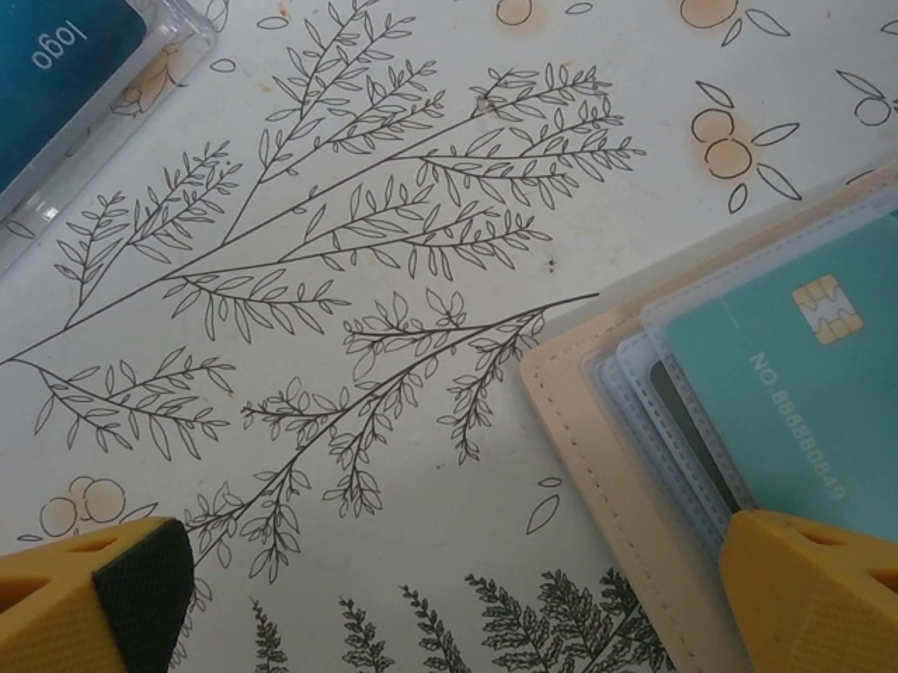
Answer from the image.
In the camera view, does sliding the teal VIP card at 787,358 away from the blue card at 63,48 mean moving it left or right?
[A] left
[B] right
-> B
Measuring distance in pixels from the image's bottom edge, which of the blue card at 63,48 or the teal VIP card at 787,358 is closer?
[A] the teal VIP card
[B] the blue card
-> A
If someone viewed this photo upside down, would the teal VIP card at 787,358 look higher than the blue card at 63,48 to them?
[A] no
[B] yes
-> B
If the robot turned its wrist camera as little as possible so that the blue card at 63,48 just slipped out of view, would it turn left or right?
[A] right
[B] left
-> A
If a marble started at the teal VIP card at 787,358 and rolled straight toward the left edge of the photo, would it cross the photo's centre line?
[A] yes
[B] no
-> A
